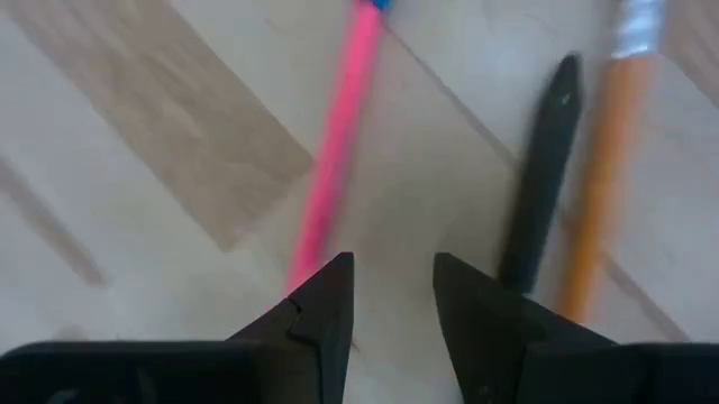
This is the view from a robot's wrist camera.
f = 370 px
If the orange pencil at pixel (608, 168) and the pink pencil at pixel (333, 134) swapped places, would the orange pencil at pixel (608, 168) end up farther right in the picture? no
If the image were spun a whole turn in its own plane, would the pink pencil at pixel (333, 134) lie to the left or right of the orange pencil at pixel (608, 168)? left
